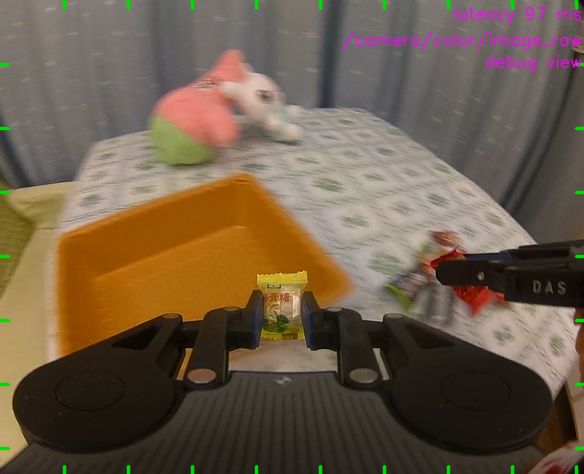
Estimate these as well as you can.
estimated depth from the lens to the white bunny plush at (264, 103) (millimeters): 478
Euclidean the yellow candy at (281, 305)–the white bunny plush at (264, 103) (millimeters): 447
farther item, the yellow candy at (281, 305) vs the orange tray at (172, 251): orange tray
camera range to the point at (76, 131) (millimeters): 689
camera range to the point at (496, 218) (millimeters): 449
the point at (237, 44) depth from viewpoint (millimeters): 637
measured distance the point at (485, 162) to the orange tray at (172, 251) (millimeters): 1369
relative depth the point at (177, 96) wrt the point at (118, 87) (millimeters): -214
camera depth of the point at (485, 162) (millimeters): 1062
